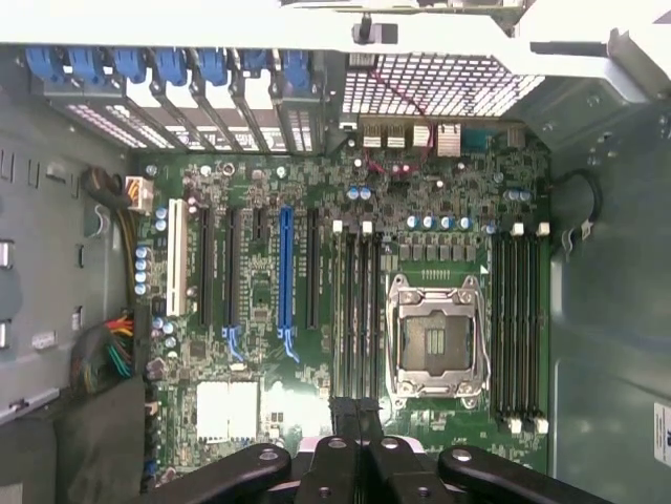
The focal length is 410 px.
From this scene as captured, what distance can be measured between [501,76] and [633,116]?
2.77 inches

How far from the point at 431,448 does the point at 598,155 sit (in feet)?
0.804

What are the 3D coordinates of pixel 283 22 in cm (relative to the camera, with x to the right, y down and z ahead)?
(-2.2, -10.0, 17.5)

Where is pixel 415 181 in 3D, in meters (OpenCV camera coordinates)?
(0.065, -0.060, 0.330)

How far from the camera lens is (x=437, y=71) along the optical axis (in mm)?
226

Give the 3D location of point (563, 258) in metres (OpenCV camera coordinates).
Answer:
(0.178, 0.001, 0.319)

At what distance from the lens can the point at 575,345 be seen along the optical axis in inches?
11.88

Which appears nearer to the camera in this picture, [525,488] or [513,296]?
[525,488]

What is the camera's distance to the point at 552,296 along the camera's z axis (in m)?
0.330

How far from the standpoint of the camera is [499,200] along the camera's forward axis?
332mm

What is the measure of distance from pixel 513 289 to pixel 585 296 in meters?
0.051

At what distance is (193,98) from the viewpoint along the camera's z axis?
0.220 m

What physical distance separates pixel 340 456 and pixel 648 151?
24.3cm

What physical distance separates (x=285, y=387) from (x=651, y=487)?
0.774 feet

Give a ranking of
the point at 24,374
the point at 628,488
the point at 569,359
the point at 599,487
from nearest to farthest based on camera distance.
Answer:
the point at 24,374 < the point at 628,488 < the point at 599,487 < the point at 569,359

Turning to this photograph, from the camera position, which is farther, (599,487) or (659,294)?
(599,487)

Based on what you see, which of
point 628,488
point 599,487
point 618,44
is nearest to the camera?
point 618,44

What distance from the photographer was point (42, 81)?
0.213 metres

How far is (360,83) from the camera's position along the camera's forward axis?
0.243 m

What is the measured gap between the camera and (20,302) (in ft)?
0.693

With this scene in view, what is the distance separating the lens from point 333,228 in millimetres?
309

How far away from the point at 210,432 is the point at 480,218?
0.268 meters
